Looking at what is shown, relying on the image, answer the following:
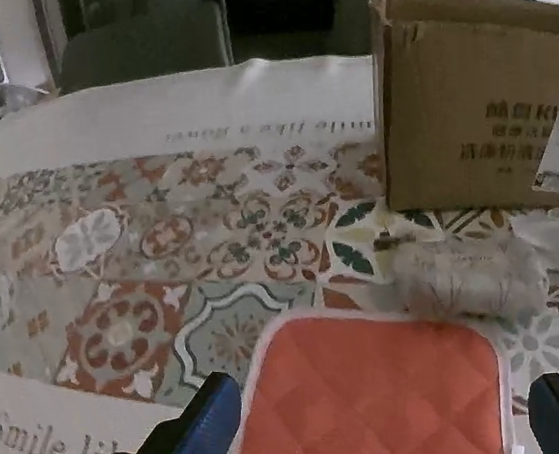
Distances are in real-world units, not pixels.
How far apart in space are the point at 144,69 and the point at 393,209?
63.5cm

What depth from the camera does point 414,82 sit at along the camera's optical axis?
0.846 ft

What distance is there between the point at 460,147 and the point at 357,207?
0.329 ft

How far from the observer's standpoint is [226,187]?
40.4 cm

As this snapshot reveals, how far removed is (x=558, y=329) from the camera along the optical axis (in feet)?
0.730

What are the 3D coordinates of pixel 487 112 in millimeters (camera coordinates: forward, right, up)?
(262, 138, 81)

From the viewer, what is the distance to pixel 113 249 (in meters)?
0.365

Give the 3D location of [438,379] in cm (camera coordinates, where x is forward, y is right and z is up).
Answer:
(21.3, 8.5, -8.4)

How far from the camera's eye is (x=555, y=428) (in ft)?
0.243

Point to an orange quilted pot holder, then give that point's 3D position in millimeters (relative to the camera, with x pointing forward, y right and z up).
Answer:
(372, 436), at (198, 44, -107)

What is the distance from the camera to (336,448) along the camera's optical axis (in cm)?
19.7

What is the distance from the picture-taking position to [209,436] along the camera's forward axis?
9.0 centimetres

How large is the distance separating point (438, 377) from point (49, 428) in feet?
0.833

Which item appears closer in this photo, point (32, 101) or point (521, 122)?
point (521, 122)

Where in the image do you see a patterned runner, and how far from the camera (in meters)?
(144,265), 0.340 meters

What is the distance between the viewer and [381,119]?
0.292 meters

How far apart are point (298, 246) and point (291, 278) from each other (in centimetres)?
3.3

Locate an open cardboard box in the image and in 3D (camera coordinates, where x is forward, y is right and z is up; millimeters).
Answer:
(522, 104), at (253, 161, 89)

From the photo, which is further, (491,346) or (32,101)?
(32,101)

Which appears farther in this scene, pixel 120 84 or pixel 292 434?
pixel 120 84
